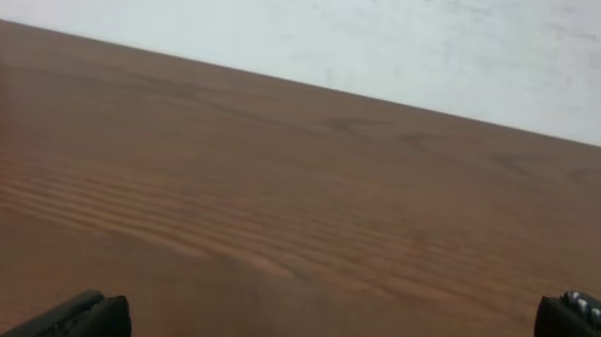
> From where this photo was taken, how far away is the spot at pixel column 523, row 99 (centimeters)? Write numbers in words.
Fifty-eight centimetres
> From where this photo was taken, how far away is the spot at pixel column 552, row 255 (centimeters)? Write numbers in words.
Thirty-eight centimetres
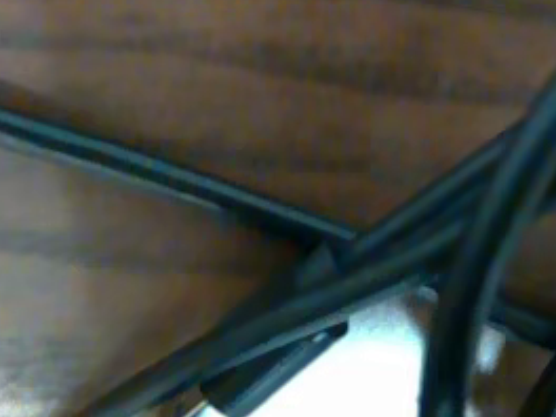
> From where this photo was taken, how far away is the spot at pixel column 426, row 97 (centimeters)? Write numbers in words.
Eight centimetres
> From where this photo was taken, how far away is the spot at pixel column 135, row 116 (centimeters)? Write numbers in words.
Eight centimetres
